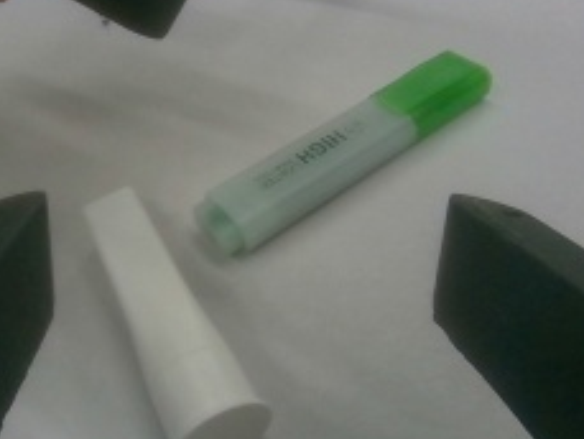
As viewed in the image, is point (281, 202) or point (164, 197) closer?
point (281, 202)

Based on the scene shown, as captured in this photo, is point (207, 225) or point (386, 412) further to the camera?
point (207, 225)

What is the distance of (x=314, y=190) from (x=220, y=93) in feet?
0.262

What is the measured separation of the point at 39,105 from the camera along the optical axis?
247 millimetres

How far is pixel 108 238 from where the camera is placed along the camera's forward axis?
16.8 centimetres

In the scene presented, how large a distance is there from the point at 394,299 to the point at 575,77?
0.407ft

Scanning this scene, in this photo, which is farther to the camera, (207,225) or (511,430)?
(207,225)

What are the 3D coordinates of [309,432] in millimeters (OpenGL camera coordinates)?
(4, -55, -150)

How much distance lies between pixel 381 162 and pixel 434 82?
0.038m

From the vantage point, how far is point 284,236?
0.625ft

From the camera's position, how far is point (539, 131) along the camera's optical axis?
0.214 meters

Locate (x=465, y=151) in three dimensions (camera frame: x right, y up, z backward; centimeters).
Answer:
(6.0, 2.4, -21.0)

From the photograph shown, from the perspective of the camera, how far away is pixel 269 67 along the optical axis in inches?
9.89

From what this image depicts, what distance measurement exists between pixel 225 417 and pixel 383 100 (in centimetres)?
12.9

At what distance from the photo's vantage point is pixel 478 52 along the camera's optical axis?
0.806 feet

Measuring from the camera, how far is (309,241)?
0.189 metres

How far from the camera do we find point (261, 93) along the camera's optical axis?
0.785 ft

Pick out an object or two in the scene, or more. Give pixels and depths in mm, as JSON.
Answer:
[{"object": "white tube", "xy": [172, 327], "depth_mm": 145}, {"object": "green highlighter", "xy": [343, 151], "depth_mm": 194}]
